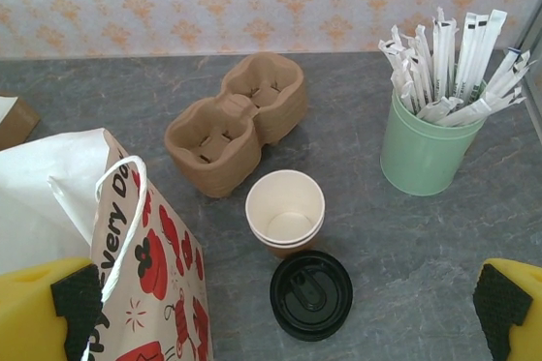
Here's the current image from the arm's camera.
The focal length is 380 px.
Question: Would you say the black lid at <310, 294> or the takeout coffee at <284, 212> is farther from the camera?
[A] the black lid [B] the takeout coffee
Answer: B

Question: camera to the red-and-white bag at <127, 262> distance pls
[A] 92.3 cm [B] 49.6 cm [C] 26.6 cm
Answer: C

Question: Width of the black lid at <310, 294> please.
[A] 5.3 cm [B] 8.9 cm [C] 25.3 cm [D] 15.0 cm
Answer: B

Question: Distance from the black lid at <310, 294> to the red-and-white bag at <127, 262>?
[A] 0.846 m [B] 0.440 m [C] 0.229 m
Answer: C

